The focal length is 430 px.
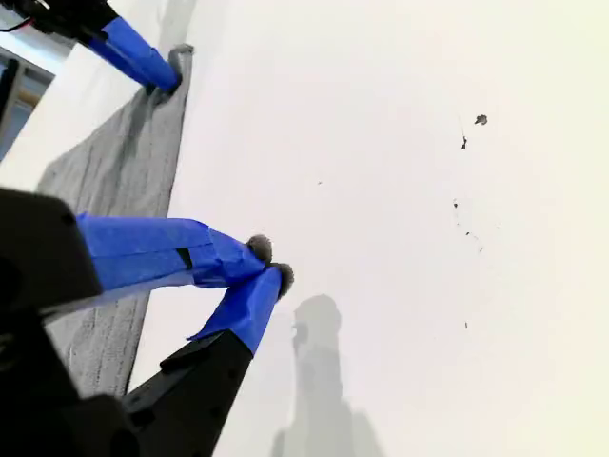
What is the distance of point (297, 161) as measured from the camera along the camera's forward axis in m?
0.18

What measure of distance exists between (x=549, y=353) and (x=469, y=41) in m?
0.10

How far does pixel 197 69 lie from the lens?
0.920 feet

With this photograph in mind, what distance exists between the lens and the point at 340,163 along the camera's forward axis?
163mm

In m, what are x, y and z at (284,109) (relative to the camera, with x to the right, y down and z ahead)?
(-0.011, -0.054, 0.198)

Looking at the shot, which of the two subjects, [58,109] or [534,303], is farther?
[58,109]

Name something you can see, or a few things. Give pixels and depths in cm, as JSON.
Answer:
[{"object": "towel", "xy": [119, 170], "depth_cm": 31.2}]

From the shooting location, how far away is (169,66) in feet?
0.98

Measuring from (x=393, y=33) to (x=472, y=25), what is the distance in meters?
0.03

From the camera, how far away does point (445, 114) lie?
0.449ft

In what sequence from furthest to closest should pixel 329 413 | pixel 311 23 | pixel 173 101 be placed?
pixel 173 101 → pixel 311 23 → pixel 329 413

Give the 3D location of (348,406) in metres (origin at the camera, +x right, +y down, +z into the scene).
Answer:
(0.012, 0.054, 0.131)

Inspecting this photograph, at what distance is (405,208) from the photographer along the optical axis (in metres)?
0.14

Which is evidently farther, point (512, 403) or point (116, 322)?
point (116, 322)

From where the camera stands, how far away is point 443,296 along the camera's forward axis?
120 millimetres

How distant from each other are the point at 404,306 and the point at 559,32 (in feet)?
0.29

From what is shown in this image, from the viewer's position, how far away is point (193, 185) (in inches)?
9.25

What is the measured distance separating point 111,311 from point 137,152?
0.12m
